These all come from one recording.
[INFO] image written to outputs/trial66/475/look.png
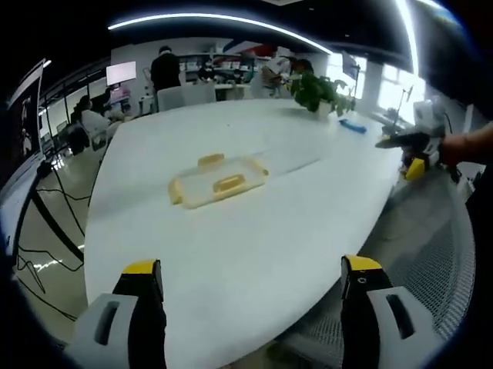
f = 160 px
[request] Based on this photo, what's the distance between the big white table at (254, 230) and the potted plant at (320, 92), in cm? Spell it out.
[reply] eighty-two centimetres
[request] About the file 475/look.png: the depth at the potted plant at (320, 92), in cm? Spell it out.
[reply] seventy-two centimetres
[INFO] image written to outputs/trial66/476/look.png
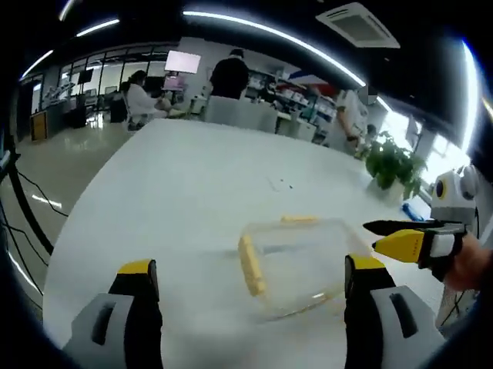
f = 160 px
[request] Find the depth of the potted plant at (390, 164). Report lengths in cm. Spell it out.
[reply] fifty-two centimetres
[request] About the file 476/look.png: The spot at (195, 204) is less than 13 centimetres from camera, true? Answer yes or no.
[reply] no
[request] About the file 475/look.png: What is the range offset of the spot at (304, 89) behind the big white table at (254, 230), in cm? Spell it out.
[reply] fifty-four centimetres
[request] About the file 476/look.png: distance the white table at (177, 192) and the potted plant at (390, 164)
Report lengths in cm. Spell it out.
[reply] eighty centimetres
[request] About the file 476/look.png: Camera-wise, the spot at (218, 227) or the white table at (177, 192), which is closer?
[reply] the spot at (218, 227)
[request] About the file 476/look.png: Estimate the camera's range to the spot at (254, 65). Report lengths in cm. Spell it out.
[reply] three hundred ninety-three centimetres
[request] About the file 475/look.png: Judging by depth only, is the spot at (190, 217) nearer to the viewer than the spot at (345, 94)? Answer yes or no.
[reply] yes
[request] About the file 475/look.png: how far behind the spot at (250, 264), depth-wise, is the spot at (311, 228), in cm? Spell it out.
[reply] five centimetres
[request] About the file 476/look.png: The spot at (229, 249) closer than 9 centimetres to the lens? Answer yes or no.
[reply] no
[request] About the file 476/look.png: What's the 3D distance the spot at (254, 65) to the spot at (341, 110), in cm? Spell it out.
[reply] three hundred ninety-nine centimetres
